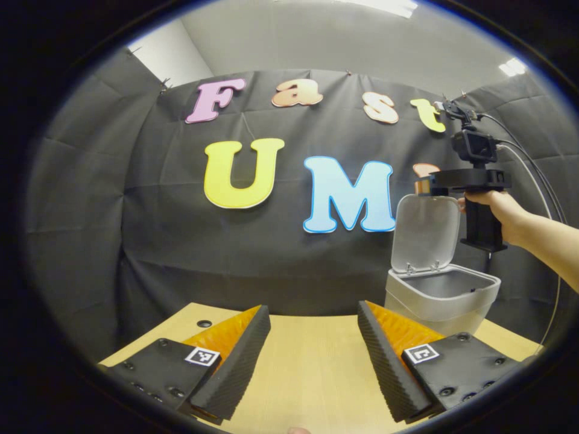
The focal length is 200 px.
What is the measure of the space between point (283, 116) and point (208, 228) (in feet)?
2.03

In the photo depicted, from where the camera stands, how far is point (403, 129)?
2.301 feet

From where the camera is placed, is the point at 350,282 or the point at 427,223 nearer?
the point at 427,223

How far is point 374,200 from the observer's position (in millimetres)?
689

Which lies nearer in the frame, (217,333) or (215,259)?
(217,333)

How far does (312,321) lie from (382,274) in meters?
0.35

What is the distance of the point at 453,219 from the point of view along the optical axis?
391 mm

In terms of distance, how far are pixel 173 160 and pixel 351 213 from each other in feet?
2.64

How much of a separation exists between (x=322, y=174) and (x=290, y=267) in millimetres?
415

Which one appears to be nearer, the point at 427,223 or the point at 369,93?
the point at 427,223

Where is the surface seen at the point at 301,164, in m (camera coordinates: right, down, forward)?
(0.045, -0.227, 0.713)

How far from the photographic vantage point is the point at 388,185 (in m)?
0.69

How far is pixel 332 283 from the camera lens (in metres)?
0.69

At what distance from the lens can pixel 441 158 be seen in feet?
2.29

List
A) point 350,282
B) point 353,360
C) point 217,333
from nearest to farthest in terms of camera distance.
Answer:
point 217,333, point 353,360, point 350,282

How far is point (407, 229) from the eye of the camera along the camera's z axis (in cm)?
40.7

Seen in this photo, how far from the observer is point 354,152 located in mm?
717

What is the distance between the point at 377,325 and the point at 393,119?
3.160 ft

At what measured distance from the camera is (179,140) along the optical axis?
73.1 cm

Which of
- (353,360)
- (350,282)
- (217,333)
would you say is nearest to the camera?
(217,333)

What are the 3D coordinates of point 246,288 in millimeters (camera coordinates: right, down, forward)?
(-177, 321, 710)

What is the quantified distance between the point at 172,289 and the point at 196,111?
0.97 meters

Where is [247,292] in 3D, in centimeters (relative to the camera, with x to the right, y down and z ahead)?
(-17.4, 34.2, 71.0)
